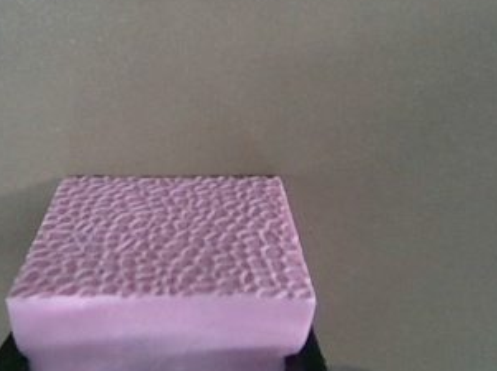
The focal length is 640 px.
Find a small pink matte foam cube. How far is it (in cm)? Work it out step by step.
Position in the image: (162, 297)
Endpoints: (15, 339), (304, 339)
Size in pixels = 304 - 15 = 289 px
Physical size ~ 6.0 cm
Distance from the camera = focal length * physical size / size in pixels = 640 * 6.0 / 289 = 13.3 cm
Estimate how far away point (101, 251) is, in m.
0.145
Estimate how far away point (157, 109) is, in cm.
17.5
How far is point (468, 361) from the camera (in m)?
0.204
